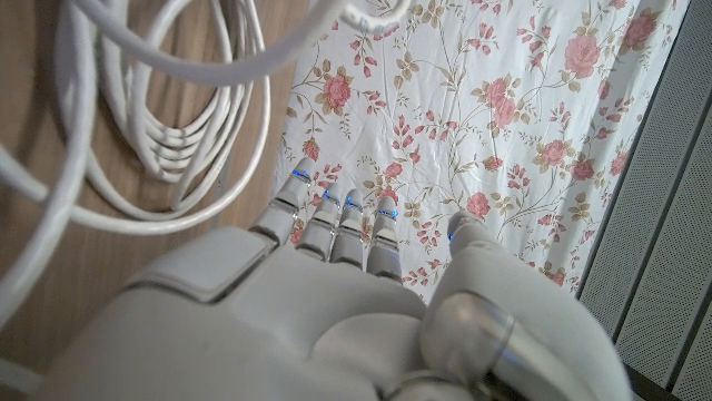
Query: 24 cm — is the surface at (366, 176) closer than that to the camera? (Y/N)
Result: N
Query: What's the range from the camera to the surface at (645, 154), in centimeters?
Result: 117.2
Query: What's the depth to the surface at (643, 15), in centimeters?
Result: 57.9
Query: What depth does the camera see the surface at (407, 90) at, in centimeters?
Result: 54.1
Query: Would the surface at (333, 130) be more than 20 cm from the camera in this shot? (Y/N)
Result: Y
